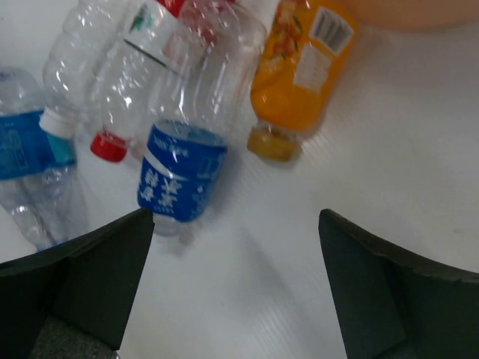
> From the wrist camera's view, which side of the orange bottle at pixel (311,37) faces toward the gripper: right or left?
left
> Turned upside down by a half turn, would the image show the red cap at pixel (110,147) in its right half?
yes
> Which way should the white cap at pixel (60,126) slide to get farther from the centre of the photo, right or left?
left
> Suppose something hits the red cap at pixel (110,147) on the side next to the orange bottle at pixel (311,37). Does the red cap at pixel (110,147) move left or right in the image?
left
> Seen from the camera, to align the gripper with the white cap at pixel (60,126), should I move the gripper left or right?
left
